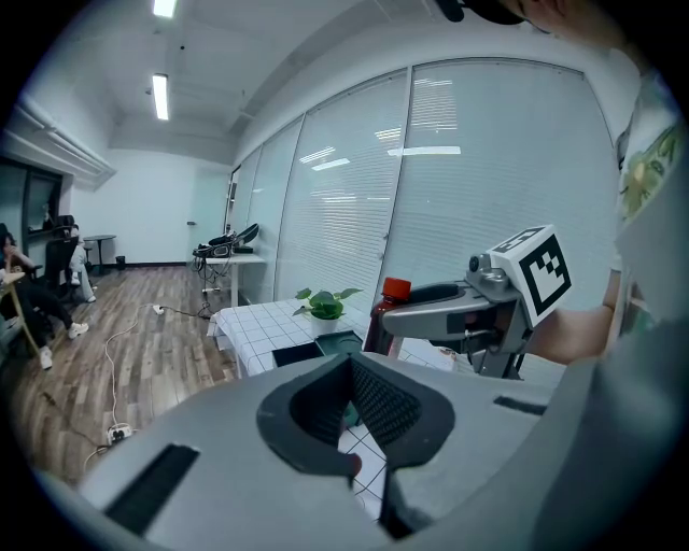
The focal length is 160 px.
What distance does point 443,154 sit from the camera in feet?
1.943

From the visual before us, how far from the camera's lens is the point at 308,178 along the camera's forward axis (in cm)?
119.6

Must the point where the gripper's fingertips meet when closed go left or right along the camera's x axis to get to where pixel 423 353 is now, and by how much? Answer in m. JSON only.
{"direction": "right", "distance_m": 0.294}

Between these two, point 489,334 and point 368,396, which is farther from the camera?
point 489,334

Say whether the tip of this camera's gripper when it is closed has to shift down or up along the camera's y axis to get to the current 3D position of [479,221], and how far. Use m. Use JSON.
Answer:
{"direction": "up", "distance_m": 0.271}

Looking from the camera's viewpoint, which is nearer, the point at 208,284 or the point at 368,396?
the point at 368,396

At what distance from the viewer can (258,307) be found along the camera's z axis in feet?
2.272

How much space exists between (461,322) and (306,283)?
1205 mm

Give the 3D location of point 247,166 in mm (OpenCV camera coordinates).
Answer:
(-1758, -1918, 2298)

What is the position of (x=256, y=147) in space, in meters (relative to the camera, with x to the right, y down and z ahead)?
(-1.435, -2.027, 2.014)

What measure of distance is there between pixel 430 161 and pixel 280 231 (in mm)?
1343

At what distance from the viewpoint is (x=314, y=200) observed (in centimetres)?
114.7

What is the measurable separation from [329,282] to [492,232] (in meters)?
0.922

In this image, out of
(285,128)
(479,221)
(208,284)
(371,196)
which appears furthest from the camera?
(208,284)

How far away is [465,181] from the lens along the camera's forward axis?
1.809 ft

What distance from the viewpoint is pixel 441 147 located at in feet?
1.936

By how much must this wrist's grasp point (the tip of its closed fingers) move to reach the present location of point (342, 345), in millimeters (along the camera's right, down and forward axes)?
(-19, 157, 345)

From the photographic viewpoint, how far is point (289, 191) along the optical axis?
1375 millimetres

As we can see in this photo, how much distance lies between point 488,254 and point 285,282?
149.2cm

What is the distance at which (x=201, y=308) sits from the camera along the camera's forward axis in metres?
1.689

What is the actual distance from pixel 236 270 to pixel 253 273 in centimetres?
39.4

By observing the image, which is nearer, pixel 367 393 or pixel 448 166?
pixel 367 393

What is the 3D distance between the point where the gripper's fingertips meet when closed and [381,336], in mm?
55

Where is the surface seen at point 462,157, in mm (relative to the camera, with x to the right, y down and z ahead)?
(516, -523, 541)

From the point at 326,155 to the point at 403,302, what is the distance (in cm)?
130.4

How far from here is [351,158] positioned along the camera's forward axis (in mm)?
920

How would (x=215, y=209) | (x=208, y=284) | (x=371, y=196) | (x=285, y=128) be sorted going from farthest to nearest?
1. (x=215, y=209)
2. (x=208, y=284)
3. (x=285, y=128)
4. (x=371, y=196)
